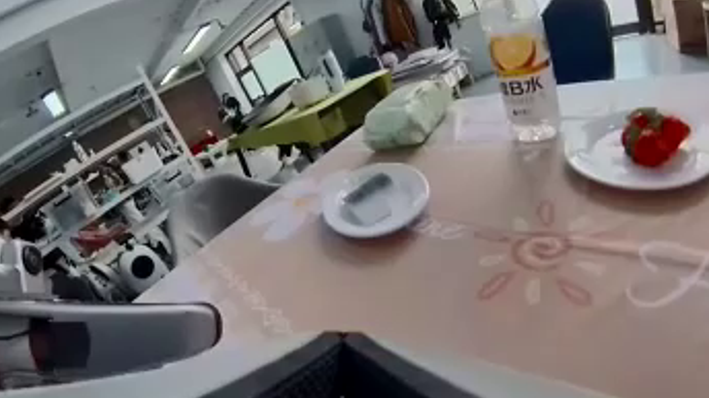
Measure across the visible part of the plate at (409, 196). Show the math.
Physical size ≈ 12.3 cm
Opposite edges: (326, 220), (426, 180)
Apparent size = √((426 - 326)² + (220 - 180)²) = 108 px
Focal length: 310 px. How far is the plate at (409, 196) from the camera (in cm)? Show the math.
Depth = focal length × physical size / apparent size = 310 × 12.3 / 108 = 35.3 cm
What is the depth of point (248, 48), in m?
5.23
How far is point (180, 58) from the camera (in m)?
4.82
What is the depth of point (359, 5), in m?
4.11
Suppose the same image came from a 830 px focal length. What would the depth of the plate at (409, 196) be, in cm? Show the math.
Depth = focal length × physical size / apparent size = 830 × 12.3 / 108 = 94.5 cm
